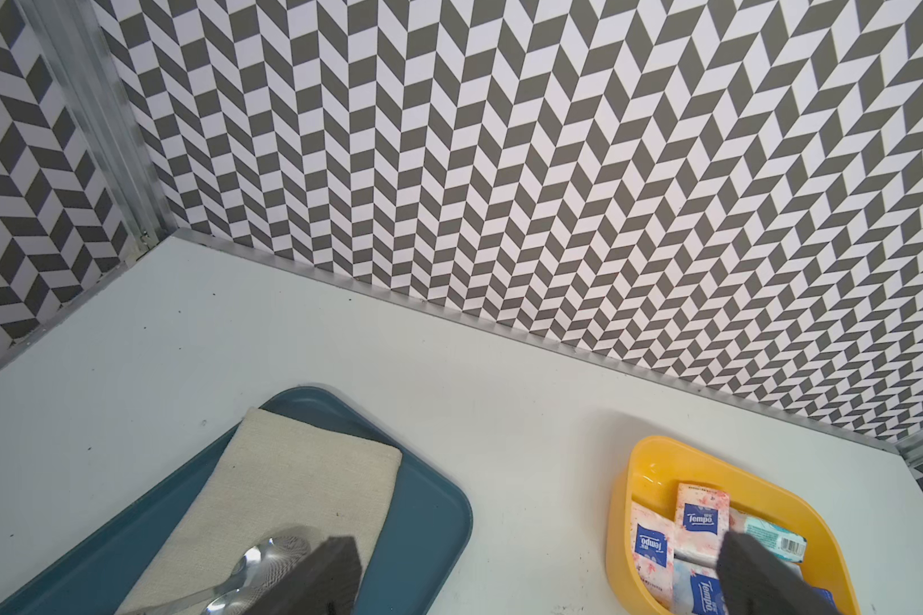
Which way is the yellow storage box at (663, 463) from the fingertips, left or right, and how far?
Right 170 millimetres
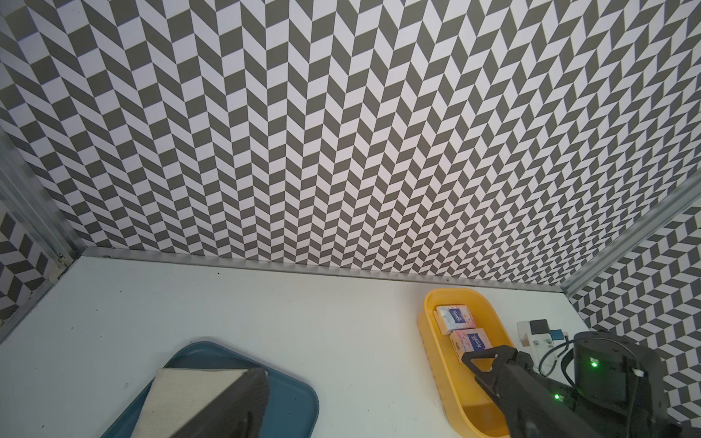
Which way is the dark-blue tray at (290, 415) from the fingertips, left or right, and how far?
Left 108 millimetres
